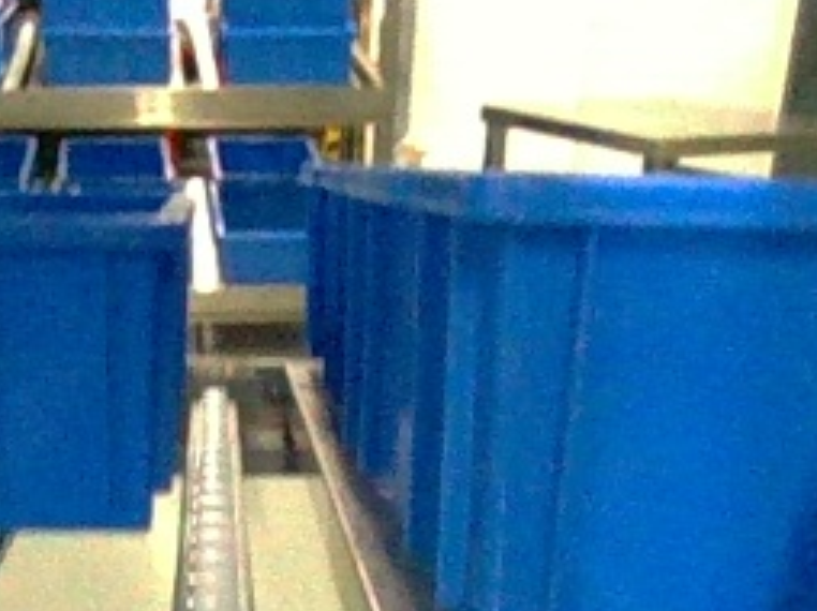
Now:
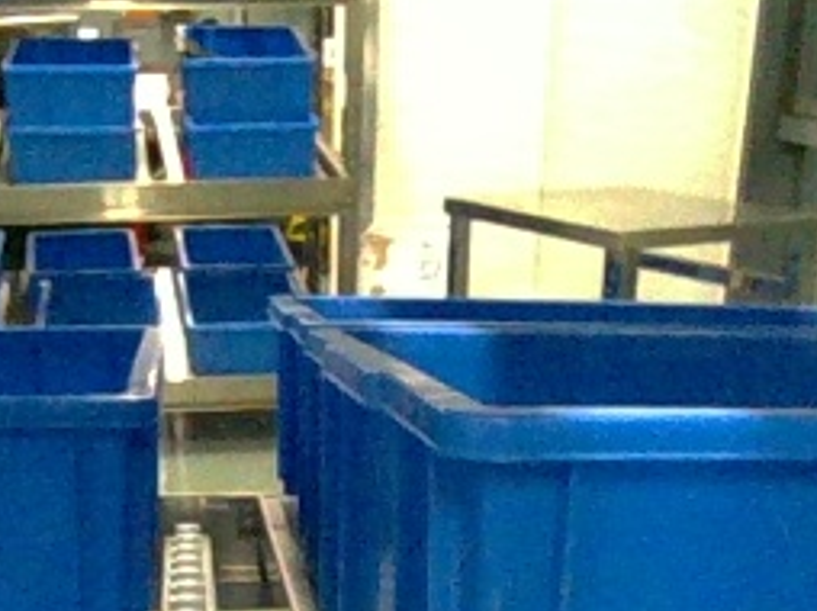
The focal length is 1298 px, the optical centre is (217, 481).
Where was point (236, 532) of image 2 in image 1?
[262, 399]
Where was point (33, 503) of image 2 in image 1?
[64, 323]
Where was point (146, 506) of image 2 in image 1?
[174, 335]
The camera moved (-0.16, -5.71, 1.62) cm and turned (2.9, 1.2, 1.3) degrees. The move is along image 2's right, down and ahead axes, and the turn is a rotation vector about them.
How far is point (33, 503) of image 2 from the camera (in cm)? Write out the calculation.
In image 1: (64, 323)
Lens distortion: small
Without the rotation = (64, 323) rotated by (-2.9, -1.2, -1.3) degrees = (34, 393)
Parallax in y = 393 − 503 = -110 px
Pixels from centre = 393 − 481 = -88 px
Depth = (focal length × move down − pixels from centre × move ahead) / parallax = (1298 × (-5.71) − (-88) × 1.62) / (-110) = (-7411.58 − (-142.56)) / (-110) = -7269.02 / (-110) = 66.1 cm
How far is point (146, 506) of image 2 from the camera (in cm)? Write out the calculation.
In image 1: (174, 335)
Lens distortion: small
Without the rotation = (174, 335) rotated by (-2.9, -1.2, -1.3) degrees = (144, 402)
Parallax in y = 402 − 506 = -104 px
Pixels from centre = 402 − 481 = -79 px
Depth = (focal length × move down − pixels from centre × move ahead) / parallax = (1298 × (-5.71) − (-79) × 1.62) / (-104) = (-7411.58 − (-127.98)) / (-104) = -7283.6 / (-104) = 70.0 cm
